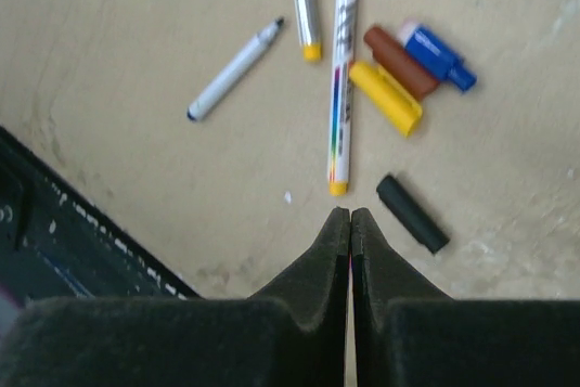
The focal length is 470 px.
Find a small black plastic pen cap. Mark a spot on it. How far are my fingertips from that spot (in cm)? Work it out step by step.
Where the fingertips would meet: pixel (350, 217), depth: about 15.0 cm
Small black plastic pen cap: pixel (396, 198), depth: about 21.8 cm
Ahead = object depth - fingertip depth = 21.8 - 15.0 = 6.8 cm
Right of the fingertips: about 2.0 cm
Down from the fingertips: about -0.2 cm
Straight-line distance = sqrt(ahead^2 + right^2 + down^2) = sqrt(6.8^2 + 2.0^2 + (-0.2)^2) = 7.1 cm
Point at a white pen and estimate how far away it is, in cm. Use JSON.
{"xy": [230, 75], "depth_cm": 26.1}
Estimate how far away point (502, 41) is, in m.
0.195
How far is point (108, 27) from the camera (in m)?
0.319
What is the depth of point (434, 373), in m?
0.031
